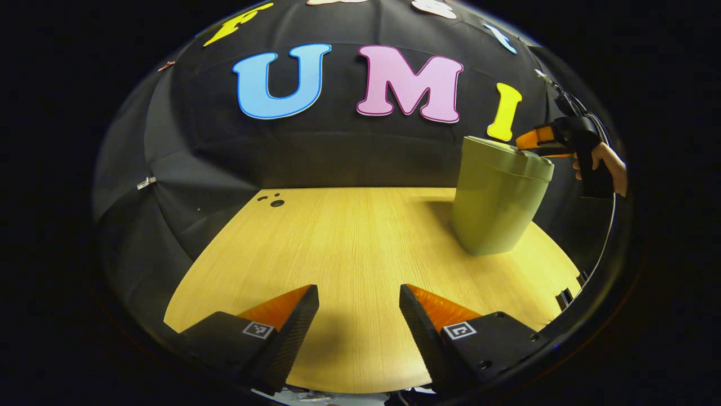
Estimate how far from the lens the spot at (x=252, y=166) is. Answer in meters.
Around 0.610 meters

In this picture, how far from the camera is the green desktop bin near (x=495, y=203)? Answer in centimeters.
Around 29.6 centimeters

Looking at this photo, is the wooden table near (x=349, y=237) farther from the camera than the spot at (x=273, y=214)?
No

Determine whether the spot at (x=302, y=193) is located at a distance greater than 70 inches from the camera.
No

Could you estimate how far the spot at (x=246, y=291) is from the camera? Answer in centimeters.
Around 28.2 centimeters

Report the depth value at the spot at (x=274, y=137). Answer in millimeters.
Around 537 millimeters

